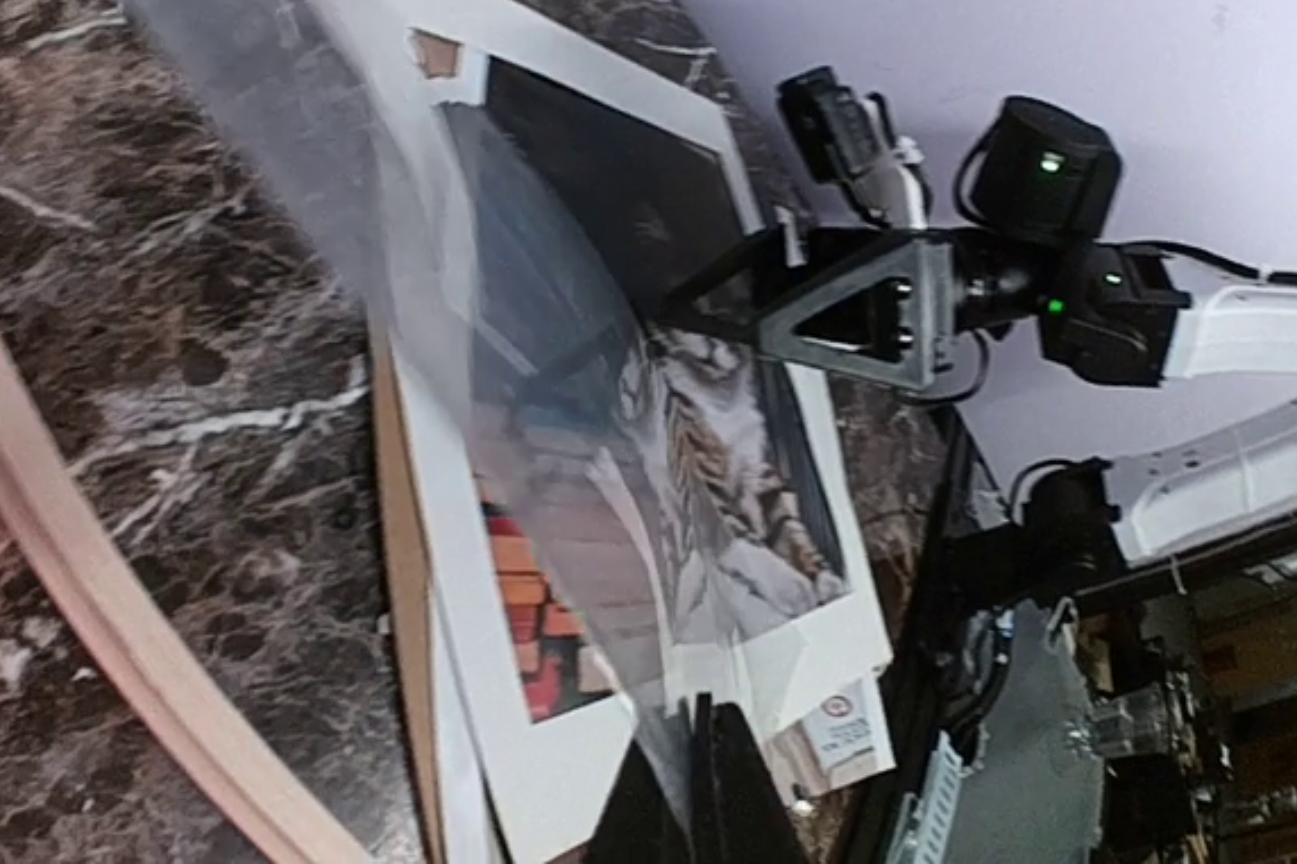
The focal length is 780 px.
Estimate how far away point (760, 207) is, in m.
0.554
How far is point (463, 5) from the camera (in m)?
0.376
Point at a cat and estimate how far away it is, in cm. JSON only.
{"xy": [690, 416], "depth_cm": 39.1}
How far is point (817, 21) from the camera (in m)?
0.645
